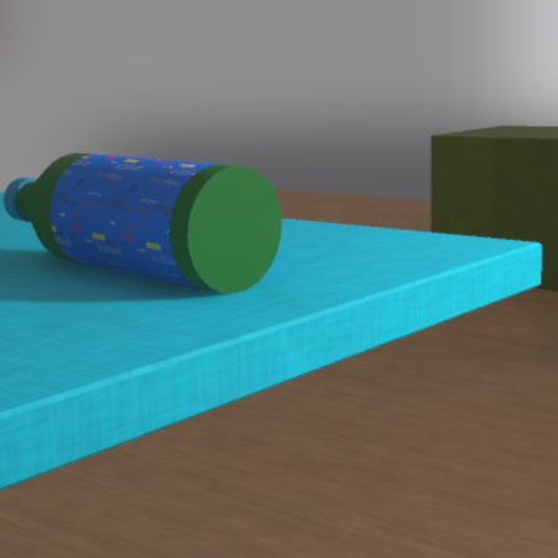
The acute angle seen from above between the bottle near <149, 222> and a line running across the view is 45°.
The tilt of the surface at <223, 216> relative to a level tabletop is 90°.
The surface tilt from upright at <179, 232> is 3°.
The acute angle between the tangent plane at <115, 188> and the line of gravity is 36°.
